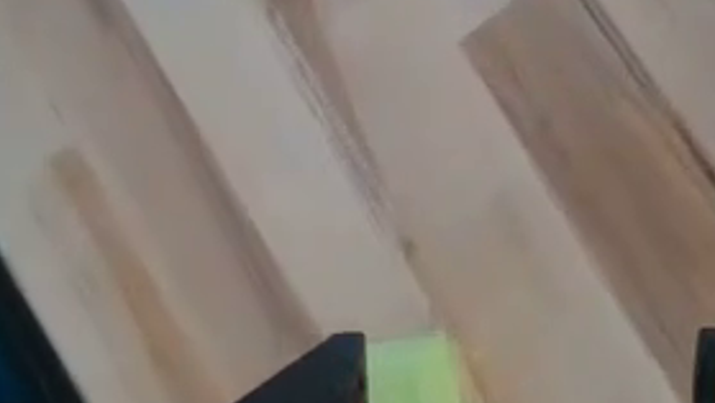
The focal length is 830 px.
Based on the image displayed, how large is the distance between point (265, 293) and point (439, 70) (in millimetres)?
93

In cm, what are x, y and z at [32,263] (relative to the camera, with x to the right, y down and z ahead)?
(-11.5, 2.2, 31.3)

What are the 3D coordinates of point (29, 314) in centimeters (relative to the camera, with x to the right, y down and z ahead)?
(-11.7, 4.1, 31.6)

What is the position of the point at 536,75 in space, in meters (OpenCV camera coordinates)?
(0.052, -0.036, 0.236)

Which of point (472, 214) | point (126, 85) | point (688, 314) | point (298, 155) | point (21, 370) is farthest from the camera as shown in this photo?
point (21, 370)

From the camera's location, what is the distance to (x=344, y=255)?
0.265 m

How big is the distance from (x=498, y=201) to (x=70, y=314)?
16.2 cm

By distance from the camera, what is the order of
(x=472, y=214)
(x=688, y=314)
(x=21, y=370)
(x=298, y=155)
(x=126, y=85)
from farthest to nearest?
(x=21, y=370) → (x=126, y=85) → (x=298, y=155) → (x=472, y=214) → (x=688, y=314)

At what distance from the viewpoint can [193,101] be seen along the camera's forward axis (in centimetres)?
28.2

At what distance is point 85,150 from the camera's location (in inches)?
11.81

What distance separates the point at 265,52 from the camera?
27.0 centimetres

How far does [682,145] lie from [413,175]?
8.0cm

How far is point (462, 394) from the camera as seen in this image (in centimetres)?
25.4

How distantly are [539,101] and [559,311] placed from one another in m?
0.062

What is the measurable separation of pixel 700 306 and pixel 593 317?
3.1cm

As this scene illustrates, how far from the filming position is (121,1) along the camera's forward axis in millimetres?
289

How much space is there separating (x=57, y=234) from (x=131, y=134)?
4.8 centimetres

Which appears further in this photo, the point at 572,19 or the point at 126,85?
the point at 126,85

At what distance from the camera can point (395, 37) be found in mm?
252

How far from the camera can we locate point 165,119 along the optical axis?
11.27 inches

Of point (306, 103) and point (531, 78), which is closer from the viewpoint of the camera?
point (531, 78)

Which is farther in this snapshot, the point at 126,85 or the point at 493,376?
the point at 126,85

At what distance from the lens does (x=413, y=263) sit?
10.08 inches
